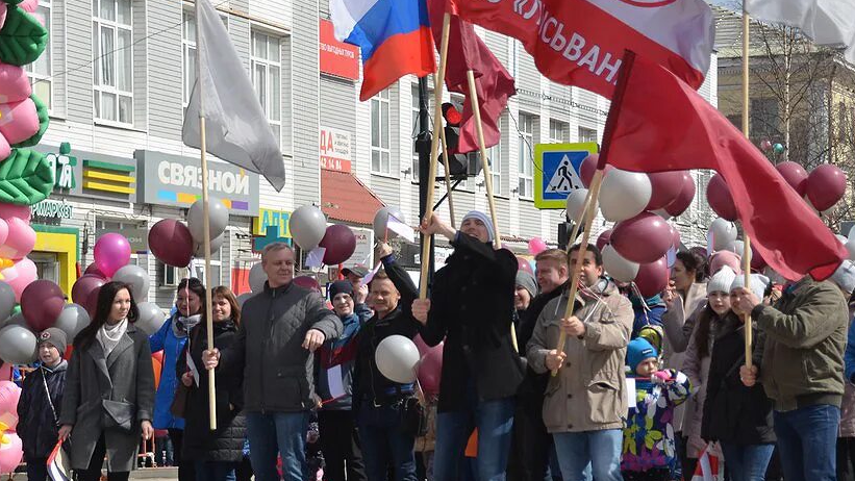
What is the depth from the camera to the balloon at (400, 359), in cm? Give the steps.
Opposite edges: (397, 335), (397, 383)
Real size across the view ≈ 30.8 cm
Apparent size = 383 - 335 = 48 px
Focal length ≈ 1520 px
Distance = focal length × real size / apparent size = 1520 × 30.8 / 48 = 975.3 cm
